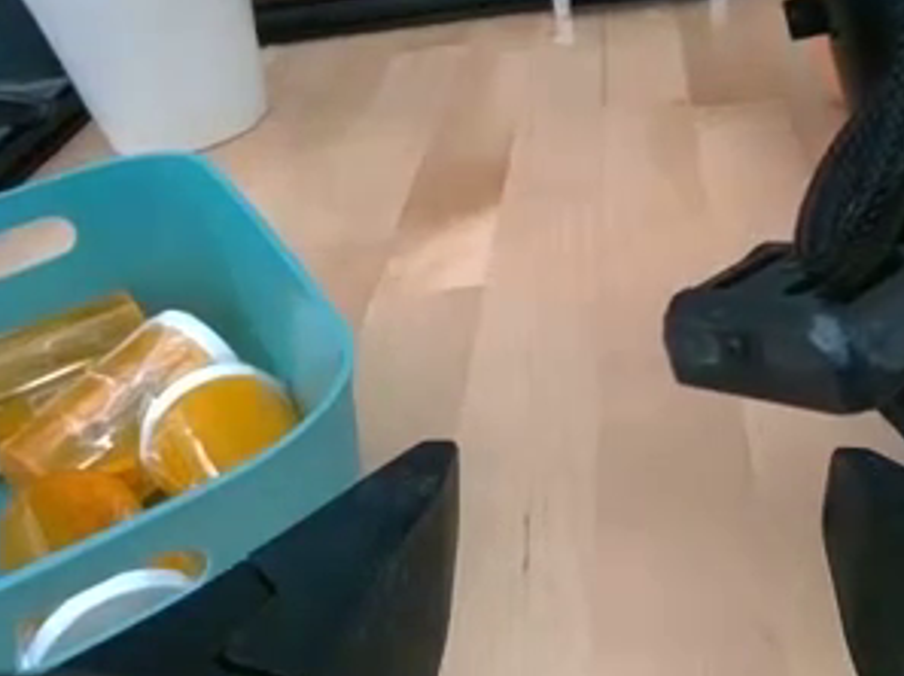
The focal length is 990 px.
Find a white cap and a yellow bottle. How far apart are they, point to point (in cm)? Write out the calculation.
White cap: pixel (105, 607), depth ≈ 20.5 cm
Yellow bottle: pixel (220, 418), depth ≈ 29.2 cm
Gap across the image ≈ 3.2 cm
Depth gap = 29.2 − 20.5 = 8.7 cm
Straight-line distance = √(gap across the image² + depth gap²) = √(3.2² + 8.7²) = 9.3 cm
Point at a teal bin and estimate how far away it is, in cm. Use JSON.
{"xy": [165, 248], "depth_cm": 37.2}
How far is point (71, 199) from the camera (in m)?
0.360
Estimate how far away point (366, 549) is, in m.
0.078
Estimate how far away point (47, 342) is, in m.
0.342
